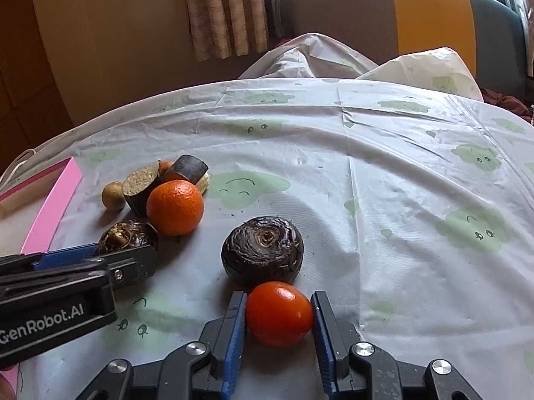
### If the small tan round fruit @ (112, 193) is pushed straight away from the tomato @ (278, 312), which way does the small tan round fruit @ (112, 193) slide in the image, left or right?
left

### If you kept only the pixel columns with index below width / 2, would the small tan round fruit @ (112, 193) still be visible?
yes

